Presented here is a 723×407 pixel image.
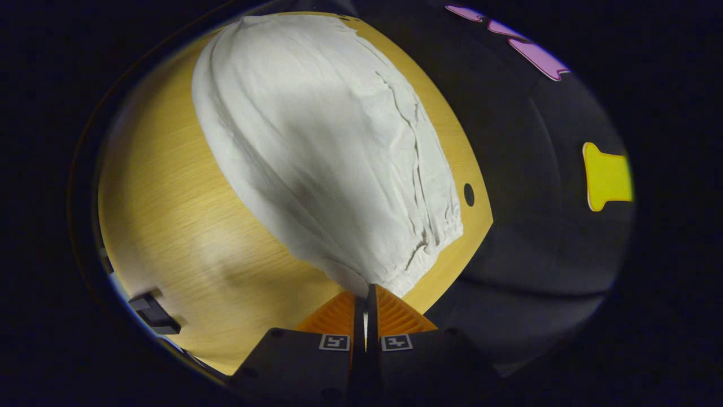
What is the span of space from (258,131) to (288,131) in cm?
2.9

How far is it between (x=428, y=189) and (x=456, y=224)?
9.4cm

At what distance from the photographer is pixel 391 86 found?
9.86 inches

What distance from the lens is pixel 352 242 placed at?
0.171 metres

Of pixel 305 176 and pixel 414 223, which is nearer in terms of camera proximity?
pixel 305 176

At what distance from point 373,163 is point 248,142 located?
133 mm

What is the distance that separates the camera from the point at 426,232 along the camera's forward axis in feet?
0.755

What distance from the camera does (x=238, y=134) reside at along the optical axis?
0.393ft

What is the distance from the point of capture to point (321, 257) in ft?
0.490

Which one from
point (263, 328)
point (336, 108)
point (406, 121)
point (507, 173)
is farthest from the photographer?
point (507, 173)

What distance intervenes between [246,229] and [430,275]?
250mm

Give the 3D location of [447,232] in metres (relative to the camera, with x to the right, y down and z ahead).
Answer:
(0.134, 0.044, 0.261)

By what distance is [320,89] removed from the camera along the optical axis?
6.61 inches

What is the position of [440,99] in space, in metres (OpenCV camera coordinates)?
(0.195, -0.308, 0.346)

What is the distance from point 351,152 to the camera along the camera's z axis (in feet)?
0.598

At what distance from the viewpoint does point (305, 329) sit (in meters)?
0.072

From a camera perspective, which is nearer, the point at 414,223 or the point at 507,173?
the point at 414,223
